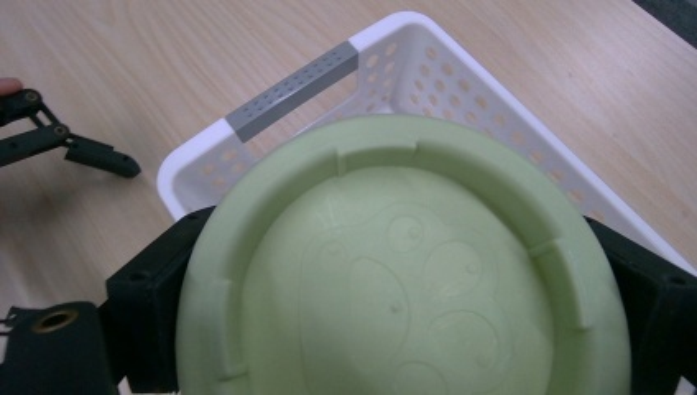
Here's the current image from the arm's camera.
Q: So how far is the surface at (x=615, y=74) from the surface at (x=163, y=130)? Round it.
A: About 35 centimeters
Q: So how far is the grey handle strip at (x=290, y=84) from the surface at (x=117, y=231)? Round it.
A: About 16 centimeters
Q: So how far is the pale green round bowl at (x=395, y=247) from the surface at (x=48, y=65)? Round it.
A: About 34 centimeters
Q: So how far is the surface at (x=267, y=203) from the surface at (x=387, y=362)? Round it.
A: About 4 centimeters
